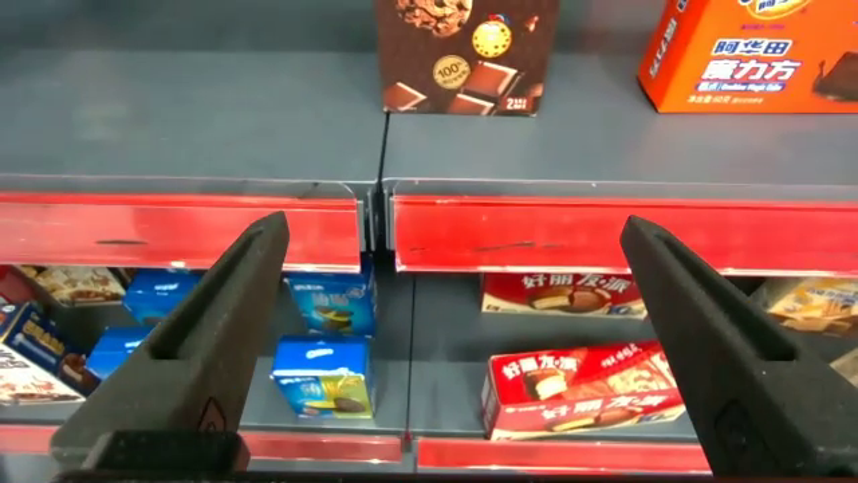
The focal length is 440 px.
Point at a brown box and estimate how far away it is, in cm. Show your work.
Location: (463, 47)
Endpoints: (380, 57), (547, 57)
Size in the image = 547 − 380 = 167 px
True size ≈ 8.9 cm
Depth = focal length × true size ÷ size in the image = 440 × 8.9 ÷ 167 = 23.4 cm
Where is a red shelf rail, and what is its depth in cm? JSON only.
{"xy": [114, 230], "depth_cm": 23.0}
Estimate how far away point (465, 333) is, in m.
0.61
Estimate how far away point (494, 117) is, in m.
0.26
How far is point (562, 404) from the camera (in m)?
0.45
